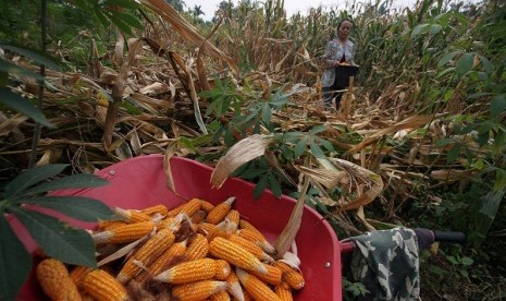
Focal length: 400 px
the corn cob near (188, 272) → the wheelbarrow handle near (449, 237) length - 0.78 m
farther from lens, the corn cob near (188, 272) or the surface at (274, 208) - The surface at (274, 208)
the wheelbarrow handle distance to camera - 1.19 m
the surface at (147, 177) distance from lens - 1.33 m
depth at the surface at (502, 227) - 1.57 m
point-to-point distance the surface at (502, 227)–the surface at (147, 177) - 1.37 m
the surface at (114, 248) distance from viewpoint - 1.07 m
